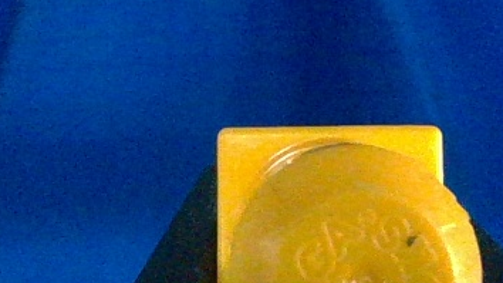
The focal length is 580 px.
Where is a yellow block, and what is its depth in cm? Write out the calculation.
Pixel: (348, 263)
Opposite edges: (225, 266), (480, 266)
Size in the image = 480 - 225 = 255 px
Real size: about 2.9 cm
Depth = focal length * real size / size in the image = 580 * 2.9 / 255 = 6.6 cm
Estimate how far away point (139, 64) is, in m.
0.41
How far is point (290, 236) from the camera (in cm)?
6.4
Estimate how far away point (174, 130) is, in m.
0.37
